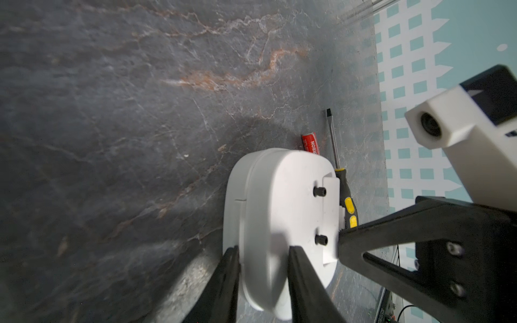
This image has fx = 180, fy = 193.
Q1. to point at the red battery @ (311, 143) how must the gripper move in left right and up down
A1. Move 2.0 inches right and 0.6 inches up.

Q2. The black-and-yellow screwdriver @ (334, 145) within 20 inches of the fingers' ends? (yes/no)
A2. Yes.

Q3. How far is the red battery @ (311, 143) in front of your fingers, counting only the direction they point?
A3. Around 4.2 inches to go.

